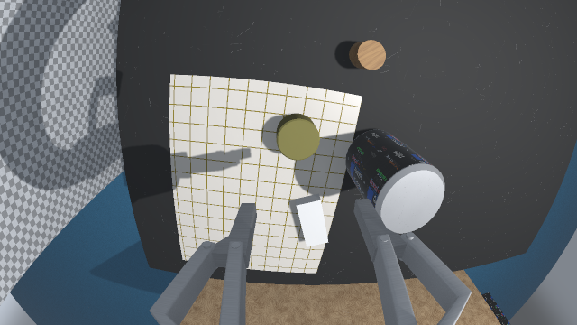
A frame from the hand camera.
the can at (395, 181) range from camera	18.5cm
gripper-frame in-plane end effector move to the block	right 2.0cm, then down 10.6cm
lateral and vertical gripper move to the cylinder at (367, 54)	right 6.8cm, then up 9.6cm
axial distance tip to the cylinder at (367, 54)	11.8cm
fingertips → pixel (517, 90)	41.1cm
